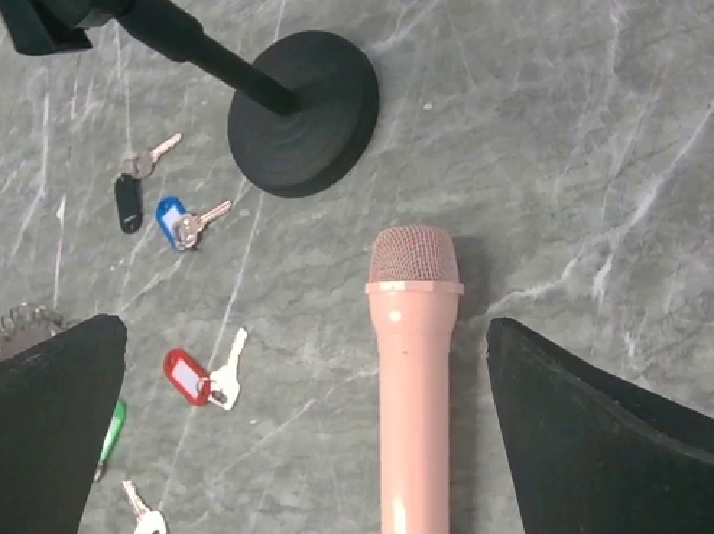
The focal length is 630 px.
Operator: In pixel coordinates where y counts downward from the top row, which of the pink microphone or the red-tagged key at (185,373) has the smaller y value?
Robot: the pink microphone
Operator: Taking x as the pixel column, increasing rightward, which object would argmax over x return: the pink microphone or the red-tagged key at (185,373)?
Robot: the pink microphone
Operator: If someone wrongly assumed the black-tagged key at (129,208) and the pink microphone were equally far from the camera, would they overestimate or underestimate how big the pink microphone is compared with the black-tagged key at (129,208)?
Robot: overestimate
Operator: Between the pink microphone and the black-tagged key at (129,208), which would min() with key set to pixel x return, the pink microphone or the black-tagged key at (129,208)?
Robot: the black-tagged key
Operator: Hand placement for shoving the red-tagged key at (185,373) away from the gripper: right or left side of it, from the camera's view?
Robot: right
